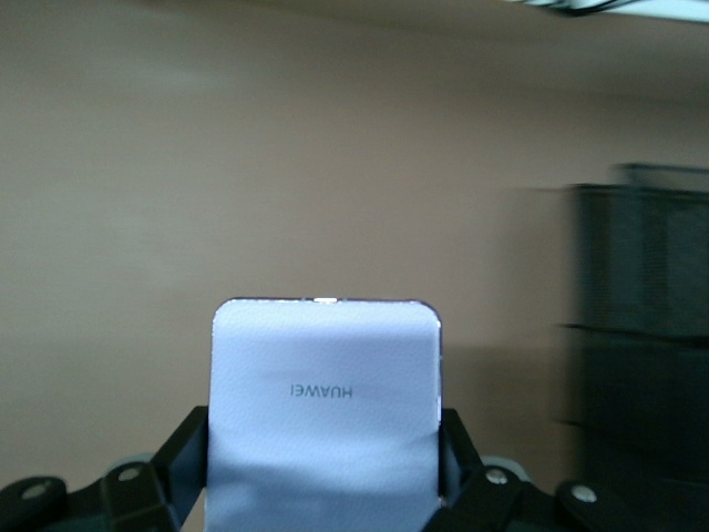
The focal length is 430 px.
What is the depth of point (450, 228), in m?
0.40
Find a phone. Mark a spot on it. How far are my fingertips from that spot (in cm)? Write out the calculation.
Where the fingertips would meet: at (329, 423), depth ≈ 16.4 cm
Phone: at (326, 385), depth ≈ 13.7 cm
Forward = object depth − fingertip depth = 13.7 − 16.4 = -2.7 cm
Right of the fingertips ≈ 0.1 cm
Down from the fingertips ≈ -2.2 cm
Total distance = √(forward² + right² + down²) = √((-2.7)² + 0.1² + (-2.2)²) = 3.5 cm
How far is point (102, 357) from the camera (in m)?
0.35
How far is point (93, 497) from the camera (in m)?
0.11
